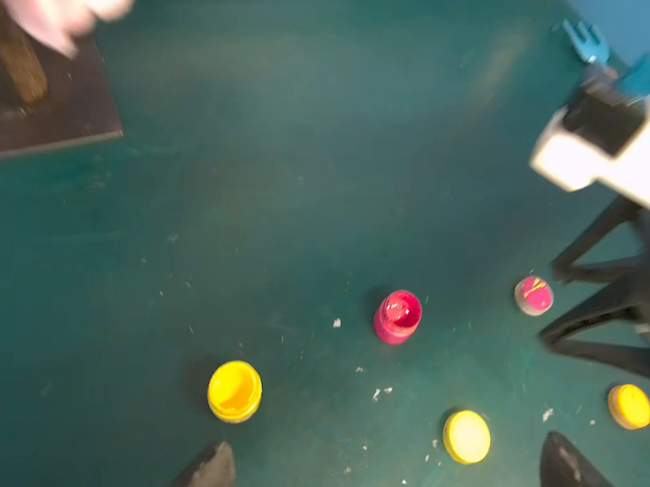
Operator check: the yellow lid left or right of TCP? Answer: right
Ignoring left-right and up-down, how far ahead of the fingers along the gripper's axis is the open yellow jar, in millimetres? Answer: around 119 mm
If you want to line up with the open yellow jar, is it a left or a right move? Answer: left
